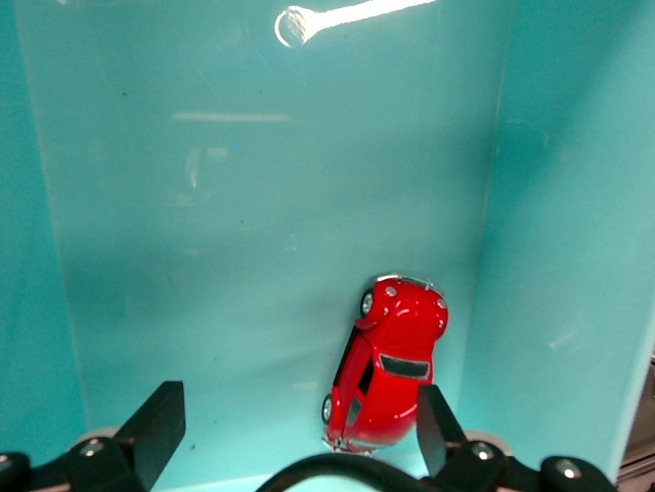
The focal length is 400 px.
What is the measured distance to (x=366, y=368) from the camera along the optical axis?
214 millimetres

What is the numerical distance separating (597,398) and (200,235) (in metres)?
0.200

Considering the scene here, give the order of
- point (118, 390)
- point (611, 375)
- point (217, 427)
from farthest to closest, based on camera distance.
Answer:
point (217, 427) → point (118, 390) → point (611, 375)

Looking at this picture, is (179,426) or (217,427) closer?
(179,426)

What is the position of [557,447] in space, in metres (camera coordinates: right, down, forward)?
(0.115, 0.101, 0.199)

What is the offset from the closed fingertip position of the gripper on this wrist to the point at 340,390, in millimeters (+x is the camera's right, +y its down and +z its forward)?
(17, 21, 62)

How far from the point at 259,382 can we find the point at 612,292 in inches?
7.16

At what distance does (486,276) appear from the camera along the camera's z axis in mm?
230

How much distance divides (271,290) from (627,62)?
18.7 centimetres

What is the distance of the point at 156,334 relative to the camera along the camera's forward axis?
204 millimetres

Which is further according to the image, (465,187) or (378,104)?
(465,187)

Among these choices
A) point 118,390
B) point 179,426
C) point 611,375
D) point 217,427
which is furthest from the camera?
point 217,427

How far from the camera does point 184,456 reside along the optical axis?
23.2cm

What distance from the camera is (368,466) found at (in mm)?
113

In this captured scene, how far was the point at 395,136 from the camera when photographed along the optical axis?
0.197 meters

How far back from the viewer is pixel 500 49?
0.195 m

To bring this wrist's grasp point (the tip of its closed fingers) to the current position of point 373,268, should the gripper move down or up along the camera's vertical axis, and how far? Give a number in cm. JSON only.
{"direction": "up", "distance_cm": 4.8}

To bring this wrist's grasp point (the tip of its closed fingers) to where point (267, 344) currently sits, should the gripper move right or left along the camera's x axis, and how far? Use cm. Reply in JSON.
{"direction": "left", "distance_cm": 2.4}

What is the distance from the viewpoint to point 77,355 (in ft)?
0.650

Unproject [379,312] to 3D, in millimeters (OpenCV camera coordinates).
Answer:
(26, 34, 210)

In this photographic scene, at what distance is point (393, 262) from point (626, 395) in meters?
0.119

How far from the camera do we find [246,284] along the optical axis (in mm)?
206

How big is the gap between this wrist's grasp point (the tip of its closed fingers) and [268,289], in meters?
0.063

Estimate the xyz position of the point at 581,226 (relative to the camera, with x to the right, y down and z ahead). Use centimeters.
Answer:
(11.5, -1.0, 17.9)

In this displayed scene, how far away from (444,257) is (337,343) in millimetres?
79

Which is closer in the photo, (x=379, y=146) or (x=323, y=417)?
(x=379, y=146)
